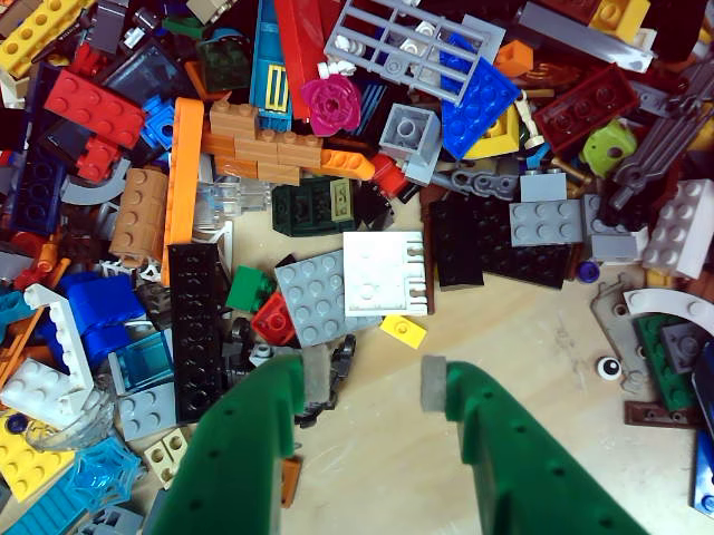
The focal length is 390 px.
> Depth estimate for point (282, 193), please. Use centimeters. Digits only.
21.3
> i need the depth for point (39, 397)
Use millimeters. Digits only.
196
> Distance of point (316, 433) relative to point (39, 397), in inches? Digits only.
5.6
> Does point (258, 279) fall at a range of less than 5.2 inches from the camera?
No
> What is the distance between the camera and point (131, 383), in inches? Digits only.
8.2
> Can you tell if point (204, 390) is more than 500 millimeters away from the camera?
No
